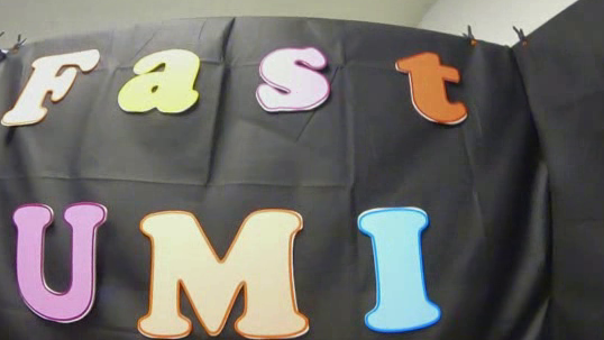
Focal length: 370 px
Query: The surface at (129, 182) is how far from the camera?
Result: About 63.2cm
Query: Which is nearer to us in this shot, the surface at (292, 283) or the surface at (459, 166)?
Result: The surface at (292, 283)
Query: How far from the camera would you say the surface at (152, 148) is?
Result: About 66.5cm
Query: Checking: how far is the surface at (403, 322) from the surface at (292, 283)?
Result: About 22.9cm
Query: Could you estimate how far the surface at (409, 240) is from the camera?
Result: About 64.8cm
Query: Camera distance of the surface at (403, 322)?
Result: About 59.2cm
